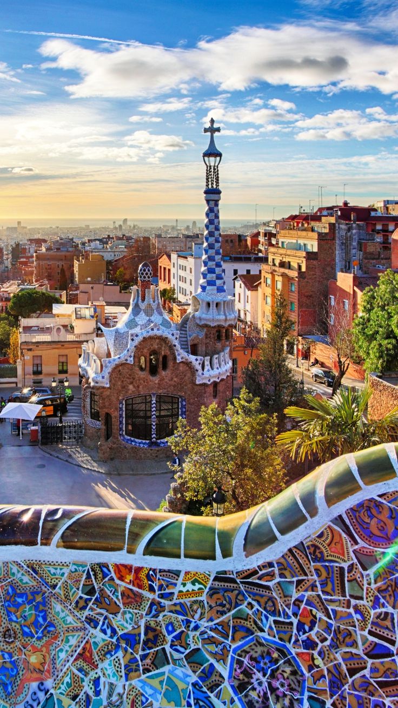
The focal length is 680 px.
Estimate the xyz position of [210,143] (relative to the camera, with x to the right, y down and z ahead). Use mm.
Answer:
(369, -6688, 21453)

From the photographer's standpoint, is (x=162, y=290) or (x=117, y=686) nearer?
(x=117, y=686)

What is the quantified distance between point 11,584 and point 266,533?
2.07 meters

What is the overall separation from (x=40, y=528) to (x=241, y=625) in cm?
176

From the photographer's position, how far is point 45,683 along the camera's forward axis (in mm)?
5301

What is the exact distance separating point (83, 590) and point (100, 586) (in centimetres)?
15

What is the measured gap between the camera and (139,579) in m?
5.24

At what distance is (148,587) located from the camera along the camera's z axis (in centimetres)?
523

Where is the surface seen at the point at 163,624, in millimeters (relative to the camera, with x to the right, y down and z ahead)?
(-277, 2079, 5199)

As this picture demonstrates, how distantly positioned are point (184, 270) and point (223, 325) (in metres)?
37.6

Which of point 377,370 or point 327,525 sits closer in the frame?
point 327,525

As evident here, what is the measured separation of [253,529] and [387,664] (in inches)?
52.0

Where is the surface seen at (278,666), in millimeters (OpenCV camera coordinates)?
(594, 2327, 5035)

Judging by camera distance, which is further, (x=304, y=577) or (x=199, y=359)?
(x=199, y=359)

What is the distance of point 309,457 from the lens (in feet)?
57.3

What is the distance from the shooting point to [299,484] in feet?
17.1

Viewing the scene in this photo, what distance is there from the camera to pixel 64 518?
5480 millimetres

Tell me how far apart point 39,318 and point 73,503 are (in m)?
23.2

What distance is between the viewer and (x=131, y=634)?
5238mm

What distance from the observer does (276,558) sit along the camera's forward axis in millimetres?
5059

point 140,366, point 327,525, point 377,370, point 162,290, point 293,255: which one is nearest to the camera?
point 327,525

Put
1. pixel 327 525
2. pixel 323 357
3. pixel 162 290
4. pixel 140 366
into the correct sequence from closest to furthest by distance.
pixel 327 525, pixel 140 366, pixel 323 357, pixel 162 290

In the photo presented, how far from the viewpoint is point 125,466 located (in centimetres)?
2047
